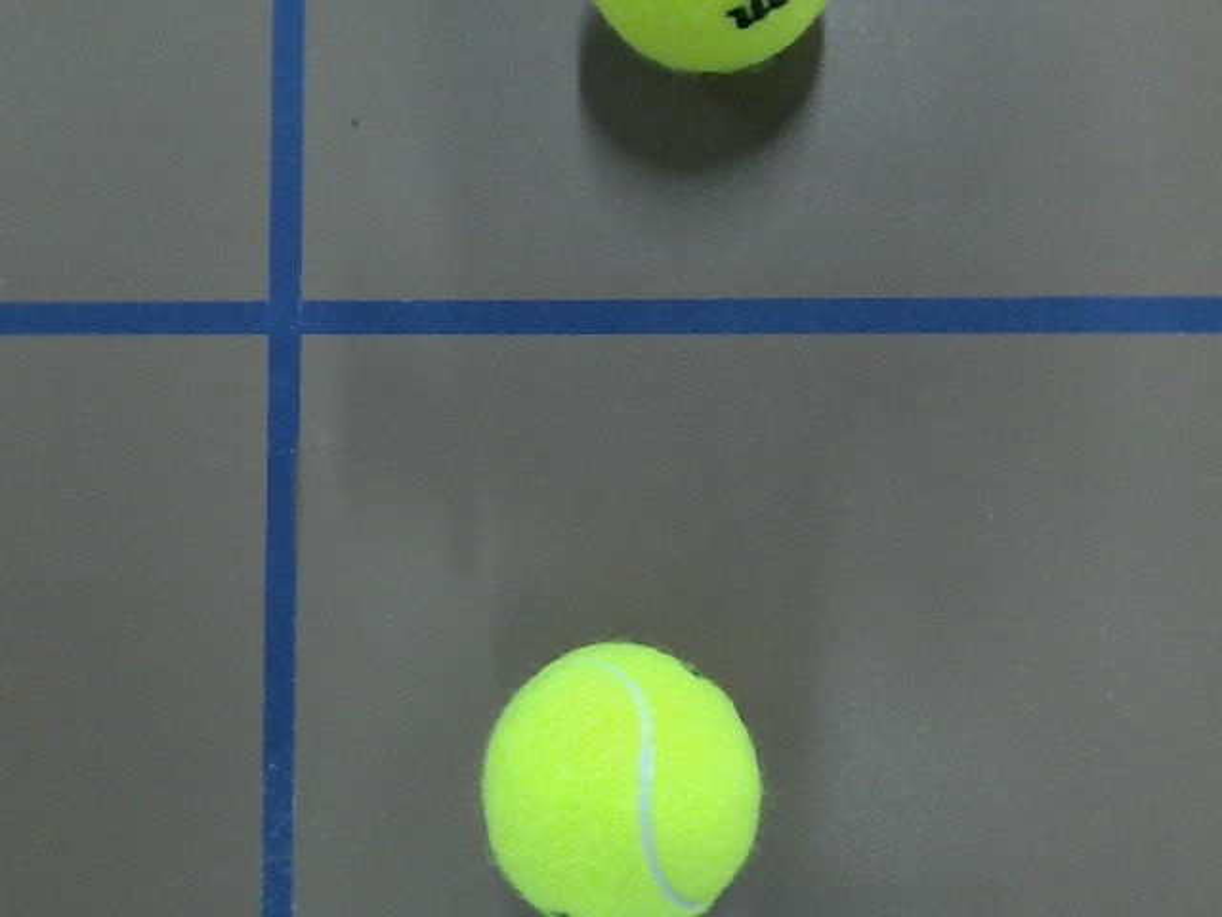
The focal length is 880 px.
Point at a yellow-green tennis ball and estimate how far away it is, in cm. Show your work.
Location: (621, 772)
Edges: (484, 780), (758, 780)
Apparent span = 758 - 484 = 274 px
True span ~ 6.6 cm
Depth = focal length * true span / apparent span = 880 * 6.6 / 274 = 21.2 cm
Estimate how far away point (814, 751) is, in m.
0.255
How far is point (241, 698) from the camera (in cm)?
26.9
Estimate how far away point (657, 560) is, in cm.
25.7
